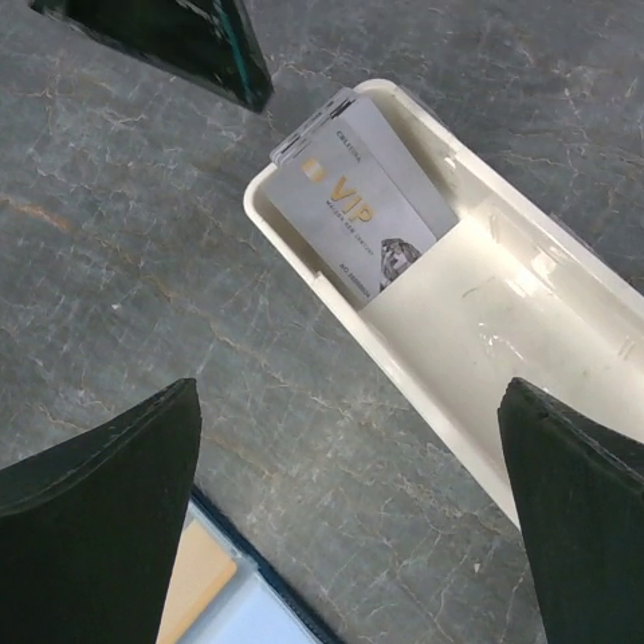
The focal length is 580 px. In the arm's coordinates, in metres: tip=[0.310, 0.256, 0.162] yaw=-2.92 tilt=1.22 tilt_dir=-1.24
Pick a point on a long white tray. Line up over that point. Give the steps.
Long white tray: pixel (510, 305)
Spot straight below the gripper: (436, 449)
Gap right in the image ≈ 0.042 m
Gap up in the image ≈ 0.072 m
Image right, in the arm's axes = (cos(yaw), sin(yaw)) = (cos(-2.92), sin(-2.92)) = (-0.976, -0.220)
Image up, in the arm's axes = (-sin(yaw), cos(yaw)) = (0.220, -0.976)
Move = gap right * image right + gap up * image up = 0.042 * (-0.976, -0.220) + 0.072 * (0.220, -0.976) = (-0.025, -0.080) m
New position = tip + move = (0.310, 0.256) + (-0.025, -0.080) = (0.285, 0.176) m
Length of the move = sqrt((-0.025)^2 + (-0.080)^2) = 0.084 m
Lined up before the move (within 0.02 m)? 0.084 >= 0.02, so no
